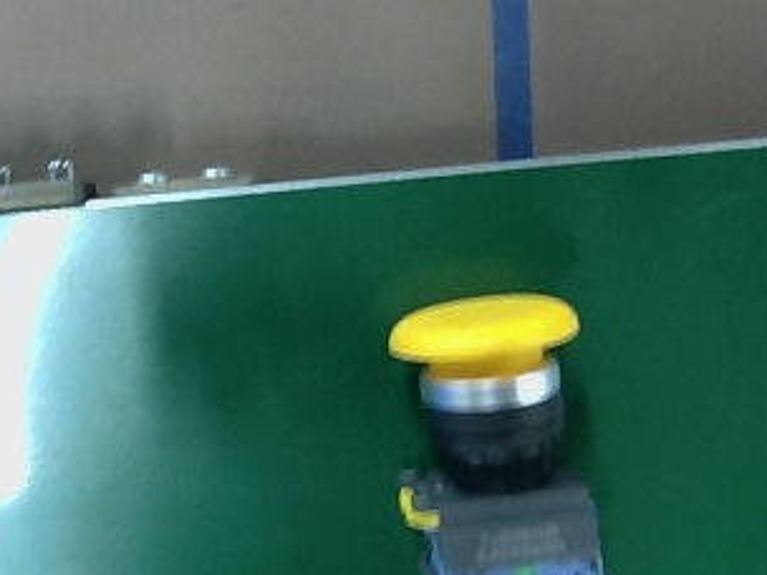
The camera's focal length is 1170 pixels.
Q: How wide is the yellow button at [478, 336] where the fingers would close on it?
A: Around 1.8 centimetres
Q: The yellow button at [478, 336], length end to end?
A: Around 4.2 centimetres
